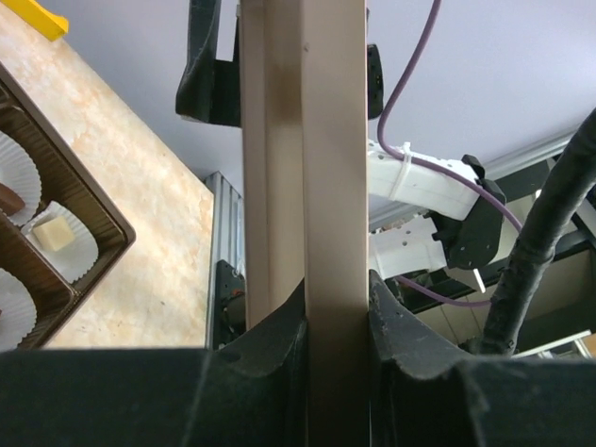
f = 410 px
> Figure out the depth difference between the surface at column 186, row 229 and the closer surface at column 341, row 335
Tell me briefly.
Just about 0.545 m.
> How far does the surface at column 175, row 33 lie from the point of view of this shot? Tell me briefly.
That's 0.628 m.
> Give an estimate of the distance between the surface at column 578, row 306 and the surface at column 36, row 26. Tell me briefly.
Looks like 4.308 m.
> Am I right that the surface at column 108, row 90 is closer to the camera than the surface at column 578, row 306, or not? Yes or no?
yes
